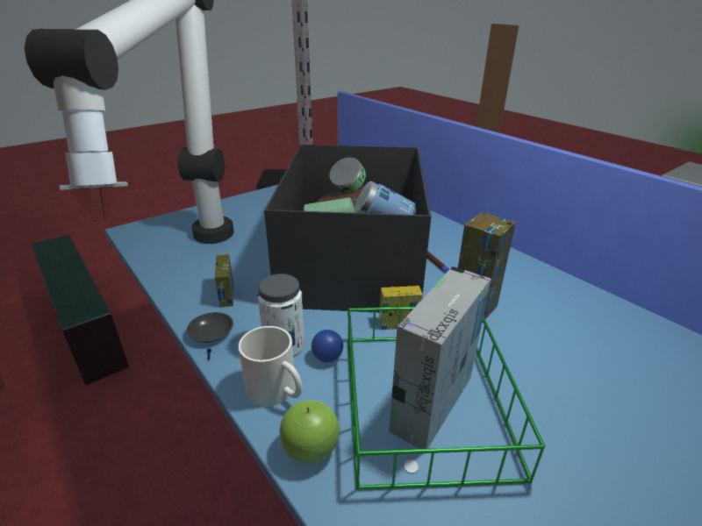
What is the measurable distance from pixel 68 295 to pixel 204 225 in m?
0.89

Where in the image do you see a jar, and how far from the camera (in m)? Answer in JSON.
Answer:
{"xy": [282, 307], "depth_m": 0.738}

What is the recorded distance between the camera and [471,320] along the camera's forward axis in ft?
2.08

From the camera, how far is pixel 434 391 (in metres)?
0.58

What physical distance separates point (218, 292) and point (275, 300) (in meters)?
0.23

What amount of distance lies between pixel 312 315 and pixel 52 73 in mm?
575

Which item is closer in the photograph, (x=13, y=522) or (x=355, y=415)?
(x=355, y=415)

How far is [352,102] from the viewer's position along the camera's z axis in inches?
57.60

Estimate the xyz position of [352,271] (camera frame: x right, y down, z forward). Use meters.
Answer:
(0.003, 0.016, 0.868)

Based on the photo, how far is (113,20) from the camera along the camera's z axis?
709 mm

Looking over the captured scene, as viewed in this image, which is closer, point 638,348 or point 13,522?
point 638,348

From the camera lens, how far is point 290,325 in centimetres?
76.4

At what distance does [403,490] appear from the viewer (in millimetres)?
593

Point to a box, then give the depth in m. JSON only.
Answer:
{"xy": [436, 355], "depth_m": 0.548}

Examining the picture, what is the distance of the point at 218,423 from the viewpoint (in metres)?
1.52

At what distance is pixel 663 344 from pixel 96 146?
1029 millimetres

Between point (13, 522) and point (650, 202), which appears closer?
point (650, 202)

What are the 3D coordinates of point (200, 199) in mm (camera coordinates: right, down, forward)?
(-372, -157, 1112)

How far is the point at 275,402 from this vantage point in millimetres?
710
